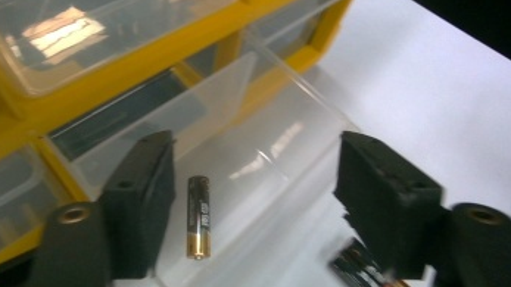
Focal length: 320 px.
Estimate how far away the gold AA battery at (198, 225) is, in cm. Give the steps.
Physical size ≈ 5.1 cm
Endpoints: (198, 177), (198, 259)
Size in the image = 259 − 177 = 82 px
Distance from the camera = focal length × physical size ÷ size in the image = 320 × 5.1 ÷ 82 = 19.9 cm
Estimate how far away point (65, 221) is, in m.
0.07
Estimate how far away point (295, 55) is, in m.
0.29
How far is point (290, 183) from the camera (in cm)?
25.4
